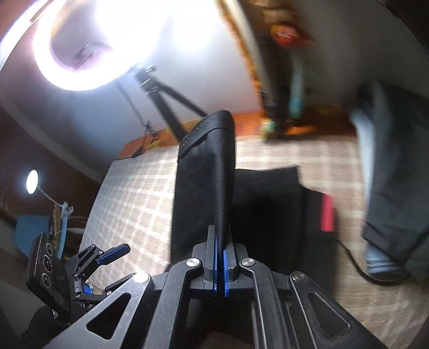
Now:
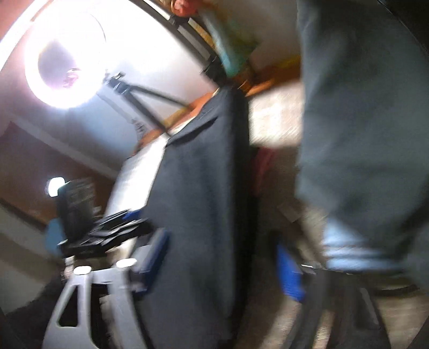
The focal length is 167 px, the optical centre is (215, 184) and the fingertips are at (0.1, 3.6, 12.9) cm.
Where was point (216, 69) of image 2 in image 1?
[281, 107]
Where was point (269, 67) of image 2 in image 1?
[309, 108]
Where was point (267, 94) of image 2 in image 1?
[313, 141]
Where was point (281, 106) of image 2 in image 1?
[330, 158]
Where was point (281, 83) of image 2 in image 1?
[326, 133]
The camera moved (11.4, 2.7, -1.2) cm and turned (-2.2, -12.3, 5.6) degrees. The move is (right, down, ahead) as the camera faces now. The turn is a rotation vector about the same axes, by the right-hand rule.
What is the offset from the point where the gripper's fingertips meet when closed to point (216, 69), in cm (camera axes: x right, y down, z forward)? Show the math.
In image 1: (281, 107)
Lens distortion: too large to triangulate
Depth by eye ≈ 18.6 cm
Right of the camera ≈ 0.2 cm
Down from the camera ≈ -15.5 cm
From the fingertips = (right, down, depth) - fingertips = (0.2, -15.5, 18.6) - (0.1, 3.6, 12.9) = (0.1, -19.1, 5.7) cm
Would closing now pinch that exact spot? no
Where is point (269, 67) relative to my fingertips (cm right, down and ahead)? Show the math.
In image 1: (309, 108)
Lens distortion: too large to triangulate
Depth by eye ≈ 20.3 cm
Right of the camera ≈ 8.4 cm
Down from the camera ≈ -18.2 cm
From the fingertips = (right, down, depth) - fingertips = (8.4, -18.2, 20.3) - (0.1, 3.6, 12.9) = (8.3, -21.8, 7.4) cm
Would closing now pinch that exact spot? no
